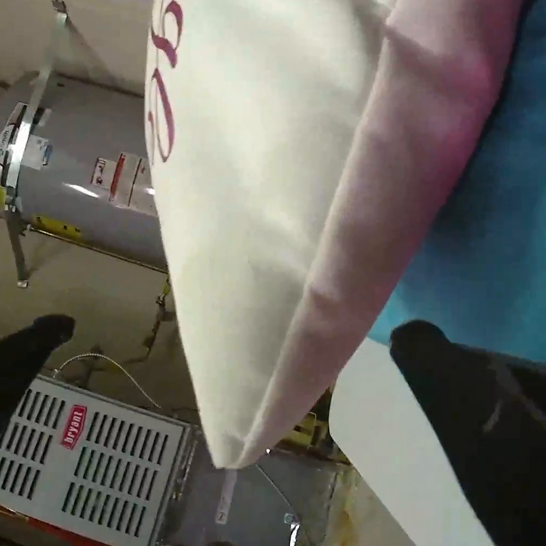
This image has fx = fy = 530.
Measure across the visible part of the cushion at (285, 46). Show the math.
Physical size ≈ 13.6 cm
Edge pixels: (151, 25), (501, 81)
Size in pixels = √((501 − 151)² + (81 − 25)²) = 354 px
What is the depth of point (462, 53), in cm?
15.2
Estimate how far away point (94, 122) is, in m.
1.99
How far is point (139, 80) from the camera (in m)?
2.16
